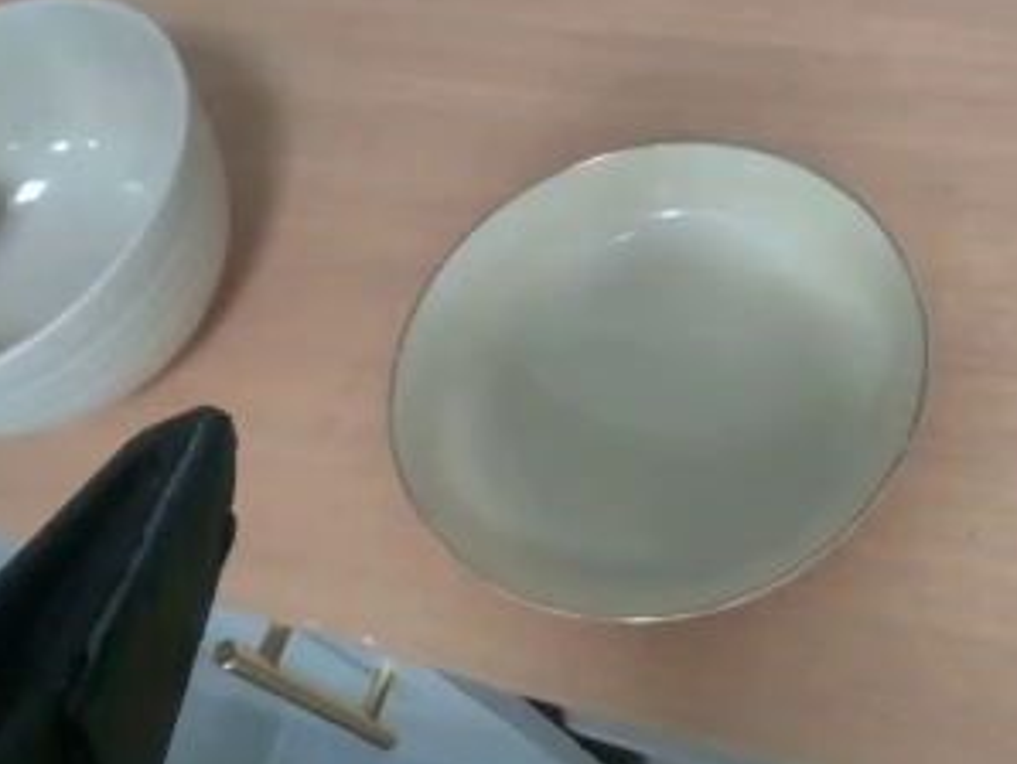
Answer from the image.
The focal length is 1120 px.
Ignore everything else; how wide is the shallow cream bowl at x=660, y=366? 14.3 centimeters
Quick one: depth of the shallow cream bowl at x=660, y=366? 30.3 centimeters
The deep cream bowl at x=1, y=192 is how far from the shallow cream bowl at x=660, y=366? 24.4 centimeters
